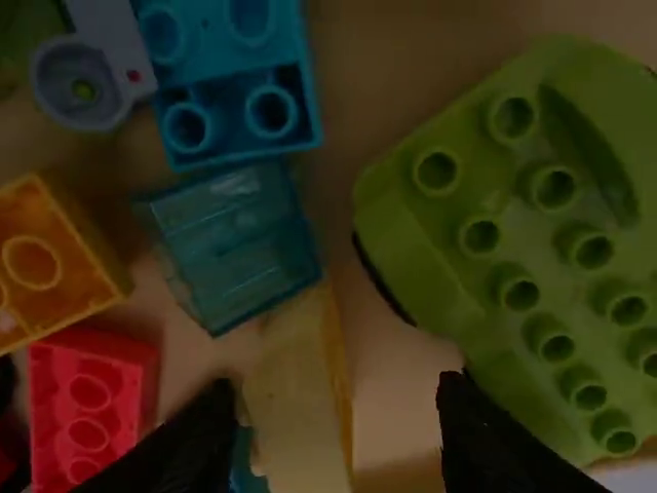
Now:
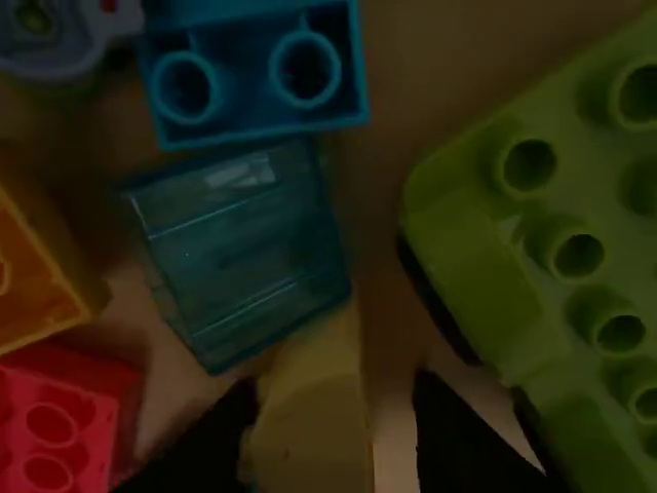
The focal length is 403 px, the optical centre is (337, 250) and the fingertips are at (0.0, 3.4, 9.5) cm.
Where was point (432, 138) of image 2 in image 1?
[380, 151]
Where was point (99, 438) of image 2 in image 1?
[127, 401]
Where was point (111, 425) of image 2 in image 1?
[136, 390]
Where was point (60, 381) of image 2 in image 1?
[95, 355]
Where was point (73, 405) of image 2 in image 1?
[106, 375]
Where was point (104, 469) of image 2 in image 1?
[133, 428]
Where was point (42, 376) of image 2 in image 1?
[82, 351]
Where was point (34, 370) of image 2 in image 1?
[75, 347]
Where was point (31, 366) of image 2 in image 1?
[72, 344]
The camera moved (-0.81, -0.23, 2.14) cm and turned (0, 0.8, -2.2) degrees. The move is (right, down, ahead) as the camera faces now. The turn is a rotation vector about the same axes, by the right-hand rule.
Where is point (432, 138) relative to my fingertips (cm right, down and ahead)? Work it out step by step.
In image 1: (380, 151)
Lens distortion: small
Without the rotation = (380, 151) rotated by (0, -0.8, 2.2) degrees = (378, 153)
Parallax in x = 378 - 432 = -54 px
Pixels from centre = 378 - 337 = 41 px
Depth = (focal length * move right - pixels from centre * move ahead) / parallax = (403 * (-0.81) - 41 * 2.14) / (-54) = (-326.43 - 87.74) / (-54) = -414.17 / (-54) = 7.7 cm
Right of the camera = (x - centre x) * depth / focal length = (432 - 337) * 7.7 / 403 = 1.8 cm
Down from the camera = (y - centre y) * depth / focal length = (138 - 250) * 7.7 / 403 = -2.1 cm
Offset = (right, down, depth) - fingertips = (1.8, -2.1, 7.7) - (0.0, 3.4, 9.5) = (1.8, -5.5, -1.8) cm
If I closed now, would that point be between the fingertips? no
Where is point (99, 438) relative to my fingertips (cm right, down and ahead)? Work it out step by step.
In image 1: (127, 401)
Lens distortion: small
Without the rotation = (127, 401) rotated by (0, -0.8, 2.2) degrees = (114, 394)
Parallax in y = 394 - 438 = -44 px
Pixels from centre = 394 - 250 = 144 px
Depth = (focal length * move down - pixels from centre * move ahead) / parallax = (403 * (-0.23) - 144 * 2.14) / (-44) = (-92.69 - 308.16) / (-44) = -400.85 / (-44) = 9.1 cm
Right of the camera = (x - centre x) * depth / focal length = (99 - 337) * 9.1 / 403 = -5.4 cm
Down from the camera = (y - centre y) * depth / focal length = (438 - 250) * 9.1 / 403 = 4.2 cm
Offset = (right, down, depth) - fingertips = (-5.4, 4.2, 9.1) - (0.0, 3.4, 9.5) = (-5.4, 0.8, -0.4) cm
If I closed now, would that point be between the fingertips? no
